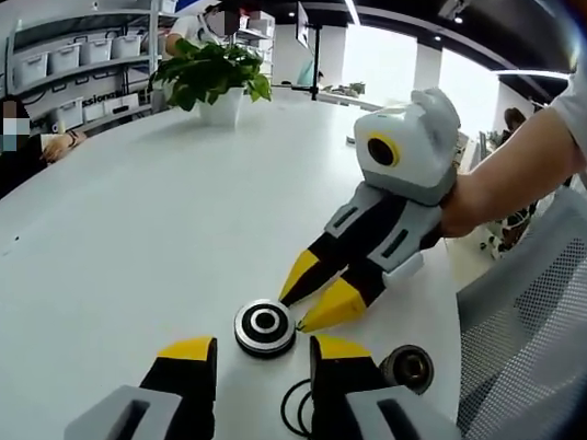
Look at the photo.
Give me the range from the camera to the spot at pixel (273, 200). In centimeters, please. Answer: 31.7
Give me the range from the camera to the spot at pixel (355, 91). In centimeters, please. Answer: 369.4
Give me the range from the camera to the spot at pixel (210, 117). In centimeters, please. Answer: 65.5
